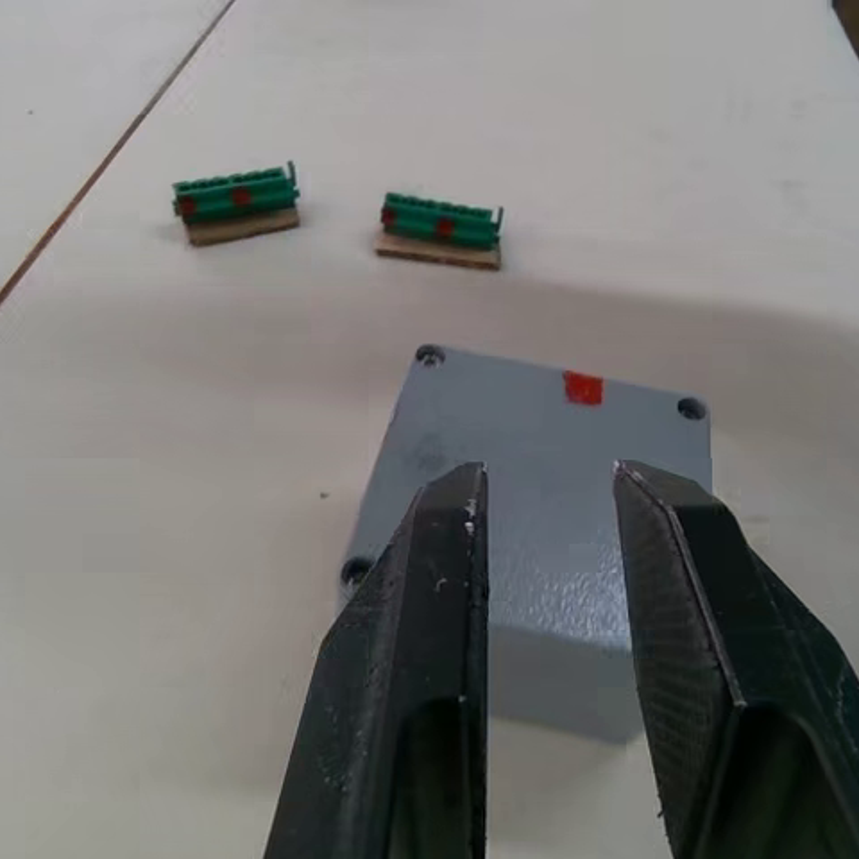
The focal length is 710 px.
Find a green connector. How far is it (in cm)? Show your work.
Position in the image: (219, 197)
Edge pixels: (175, 206), (296, 183)
Size in the image = sqrt((296 - 175)**2 + (206 - 183)**2) = 123 px
Real size ~ 4.6 cm
Distance = focal length * real size / size in the image = 710 * 4.6 / 123 = 26.6 cm
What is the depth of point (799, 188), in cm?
35.1
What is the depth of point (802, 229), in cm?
32.8
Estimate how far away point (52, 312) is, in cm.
24.6
